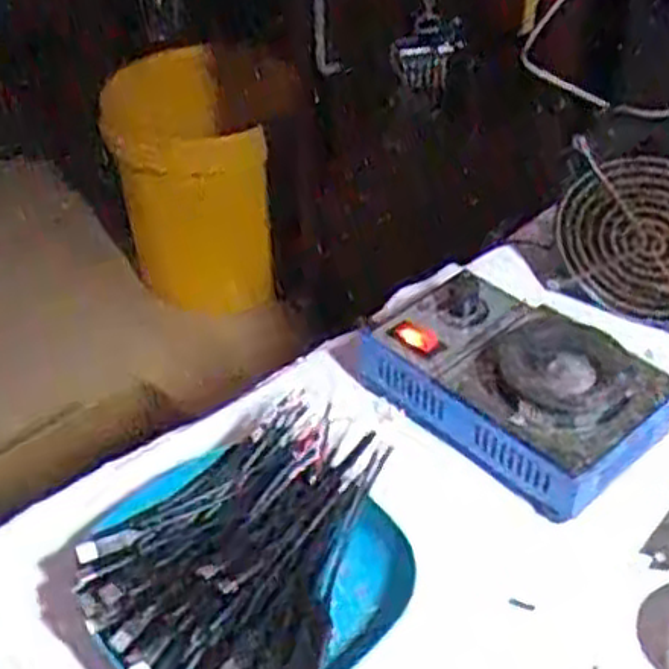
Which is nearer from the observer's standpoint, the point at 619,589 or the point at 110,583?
the point at 110,583

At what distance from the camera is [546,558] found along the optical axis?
0.504 meters

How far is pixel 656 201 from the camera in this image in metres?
0.604

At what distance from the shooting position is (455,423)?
54.0 centimetres

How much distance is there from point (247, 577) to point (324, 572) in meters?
0.038

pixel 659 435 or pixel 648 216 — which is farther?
pixel 648 216

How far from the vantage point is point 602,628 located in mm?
483

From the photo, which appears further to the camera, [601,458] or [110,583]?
[601,458]

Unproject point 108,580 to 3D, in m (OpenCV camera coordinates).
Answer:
(-0.098, 0.106, 0.437)

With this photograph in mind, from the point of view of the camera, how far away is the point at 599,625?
48.3 centimetres

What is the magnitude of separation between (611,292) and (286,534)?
27.9 cm

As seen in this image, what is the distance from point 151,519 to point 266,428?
3.03 inches

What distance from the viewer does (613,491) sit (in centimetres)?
53.0

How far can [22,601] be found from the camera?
1.589 feet

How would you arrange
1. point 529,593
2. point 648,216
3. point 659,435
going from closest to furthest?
1. point 529,593
2. point 659,435
3. point 648,216

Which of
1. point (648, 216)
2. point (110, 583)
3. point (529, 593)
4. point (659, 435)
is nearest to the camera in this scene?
point (110, 583)

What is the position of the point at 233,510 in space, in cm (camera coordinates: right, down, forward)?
(-4.8, 8.3, 48.0)

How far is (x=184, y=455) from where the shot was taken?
1.761ft

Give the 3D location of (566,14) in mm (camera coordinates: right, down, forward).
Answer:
(168, -232, 732)

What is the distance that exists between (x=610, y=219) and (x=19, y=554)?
389 millimetres

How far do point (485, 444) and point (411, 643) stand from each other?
0.357ft

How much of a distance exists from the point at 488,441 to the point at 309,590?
0.124 metres

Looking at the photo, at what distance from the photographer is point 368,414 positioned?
52.5cm
